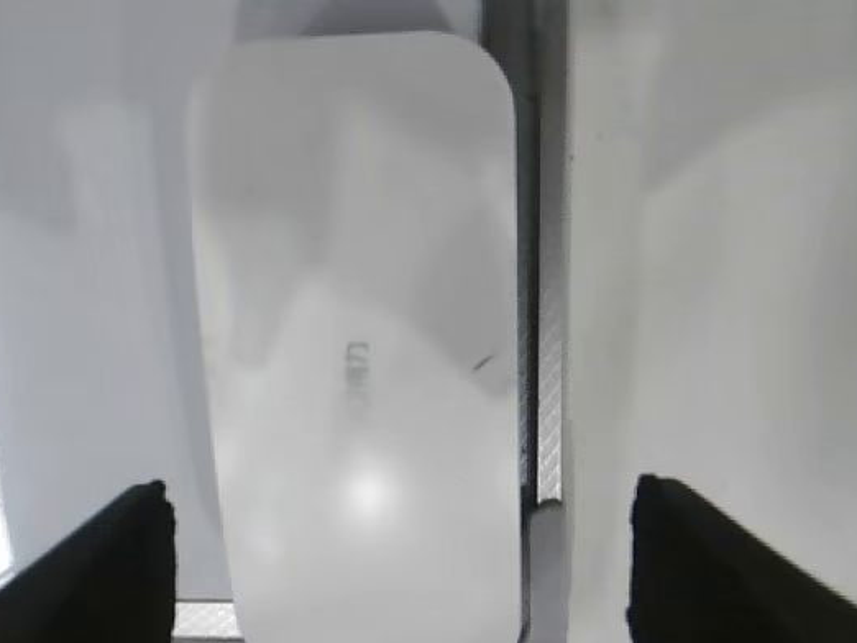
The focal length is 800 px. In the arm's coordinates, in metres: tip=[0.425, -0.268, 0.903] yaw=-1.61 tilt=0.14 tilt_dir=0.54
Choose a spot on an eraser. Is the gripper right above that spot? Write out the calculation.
Eraser: at (353, 343)
Going straight down, the gripper lands at: (409, 435)
Gap right in the picture ≈ -0.011 m
Gap up in the picture ≈ 0.019 m
Picture right, in the arm's axes = (cos(yaw), sin(yaw)) = (cos(-1.61), sin(-1.61)) = (-0.039, -0.999)
Picture up, in the arm's axes = (-sin(yaw), cos(yaw)) = (0.999, -0.039)
Move = gap right * picture right + gap up * picture up = -0.011 * (-0.039, -0.999) + 0.019 * (0.999, -0.039) = (0.019, 0.010) m
Target = tip + move = (0.425, -0.268) + (0.019, 0.010) = (0.444, -0.258) m
Distance to move = sqrt(0.019^2 + 0.010^2) = 0.021 m
Lined up (within 0.02 m)? 0.021 >= 0.02, so no
